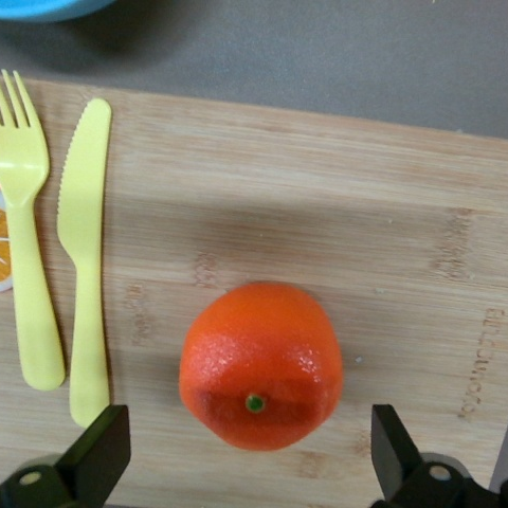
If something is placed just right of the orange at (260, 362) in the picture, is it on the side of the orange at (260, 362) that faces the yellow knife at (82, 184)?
no
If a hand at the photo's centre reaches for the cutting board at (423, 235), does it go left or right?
right
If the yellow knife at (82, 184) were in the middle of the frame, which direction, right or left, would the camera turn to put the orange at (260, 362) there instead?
right
